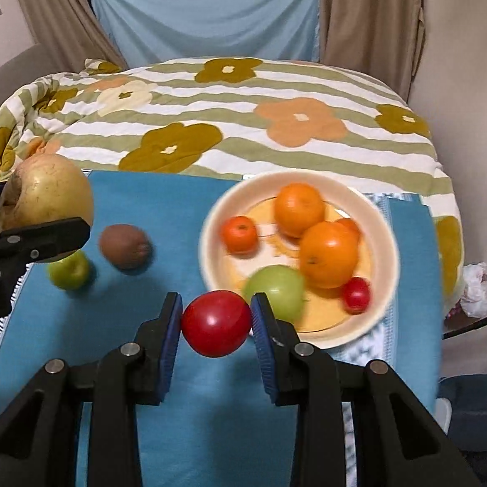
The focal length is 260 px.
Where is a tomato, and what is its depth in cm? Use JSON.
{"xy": [217, 319], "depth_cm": 10.9}
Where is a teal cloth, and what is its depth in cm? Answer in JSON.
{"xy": [217, 436], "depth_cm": 17.6}
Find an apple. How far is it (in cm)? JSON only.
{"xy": [279, 282], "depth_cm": 19.3}
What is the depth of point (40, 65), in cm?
103.7
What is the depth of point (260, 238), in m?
0.27
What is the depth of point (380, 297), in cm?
19.8
